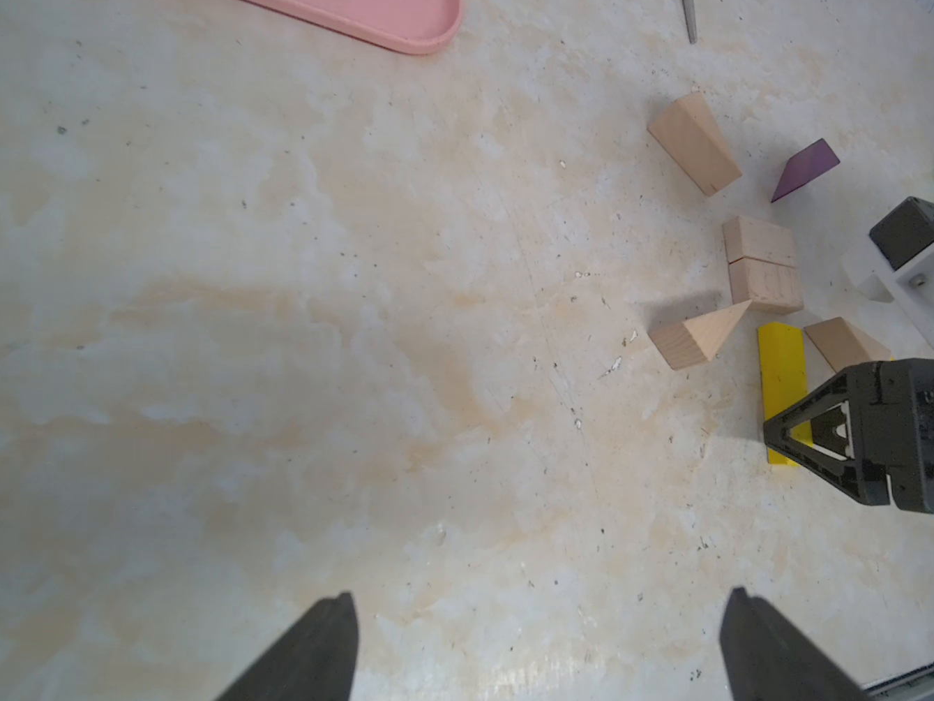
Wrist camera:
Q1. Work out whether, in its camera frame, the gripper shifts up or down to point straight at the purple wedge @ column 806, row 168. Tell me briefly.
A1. Up, in the camera frame.

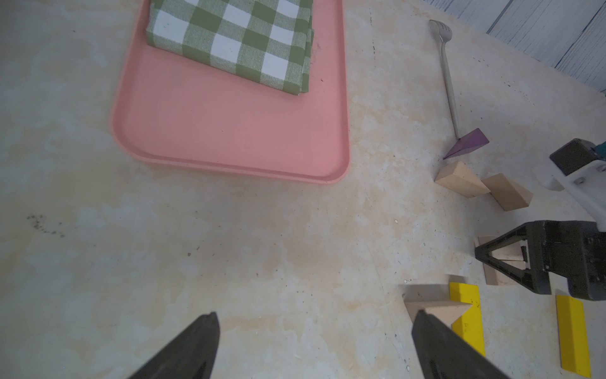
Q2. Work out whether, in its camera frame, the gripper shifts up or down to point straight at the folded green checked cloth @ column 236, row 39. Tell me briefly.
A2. Up, in the camera frame.

